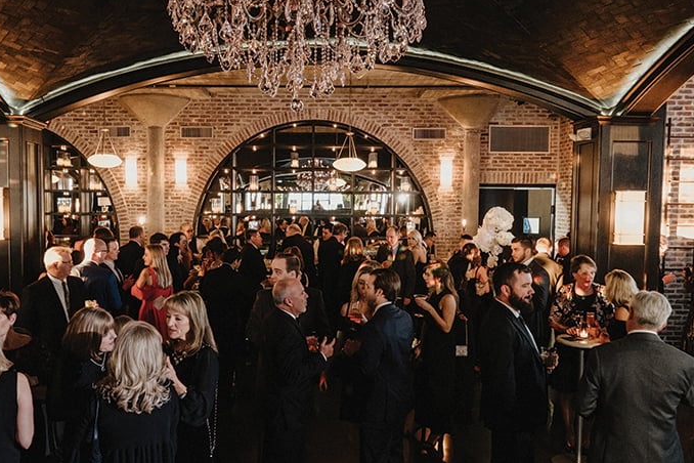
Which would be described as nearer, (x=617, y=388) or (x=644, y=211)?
(x=617, y=388)

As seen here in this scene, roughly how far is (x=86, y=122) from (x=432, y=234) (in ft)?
22.5

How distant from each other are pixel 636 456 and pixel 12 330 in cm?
377

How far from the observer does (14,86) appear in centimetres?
697

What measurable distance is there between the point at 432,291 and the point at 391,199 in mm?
7288

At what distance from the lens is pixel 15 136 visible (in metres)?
7.20

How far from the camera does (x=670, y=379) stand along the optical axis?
10.1 feet

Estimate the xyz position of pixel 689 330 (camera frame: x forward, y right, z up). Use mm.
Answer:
(7274, 3789, -1098)

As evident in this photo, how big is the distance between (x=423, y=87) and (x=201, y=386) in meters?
8.95

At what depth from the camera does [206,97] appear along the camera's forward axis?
38.7ft

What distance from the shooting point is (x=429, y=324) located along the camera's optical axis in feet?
17.4

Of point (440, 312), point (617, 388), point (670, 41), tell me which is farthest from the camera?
point (670, 41)

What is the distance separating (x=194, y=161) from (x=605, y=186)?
7483 mm

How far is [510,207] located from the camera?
41.6 ft

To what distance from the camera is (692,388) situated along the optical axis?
10.4 feet

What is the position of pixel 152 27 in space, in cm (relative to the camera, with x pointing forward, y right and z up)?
(657, -207, 217)

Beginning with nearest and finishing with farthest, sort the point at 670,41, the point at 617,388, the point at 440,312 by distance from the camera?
1. the point at 617,388
2. the point at 440,312
3. the point at 670,41

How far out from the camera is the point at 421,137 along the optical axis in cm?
1221

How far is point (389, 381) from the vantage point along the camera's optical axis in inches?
144

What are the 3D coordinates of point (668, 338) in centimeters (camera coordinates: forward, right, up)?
(902, 443, -148)

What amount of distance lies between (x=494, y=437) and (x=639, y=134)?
5.26 metres

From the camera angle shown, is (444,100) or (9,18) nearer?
(9,18)

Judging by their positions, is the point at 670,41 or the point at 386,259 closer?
the point at 670,41
